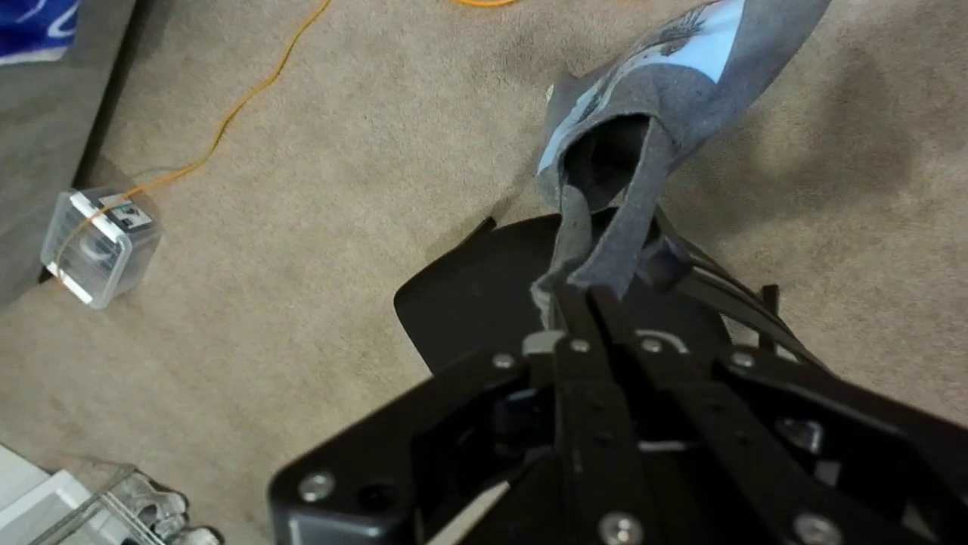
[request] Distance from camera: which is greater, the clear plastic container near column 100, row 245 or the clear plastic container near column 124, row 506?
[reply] The clear plastic container near column 124, row 506
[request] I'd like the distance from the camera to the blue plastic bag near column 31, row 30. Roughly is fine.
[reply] 87 cm
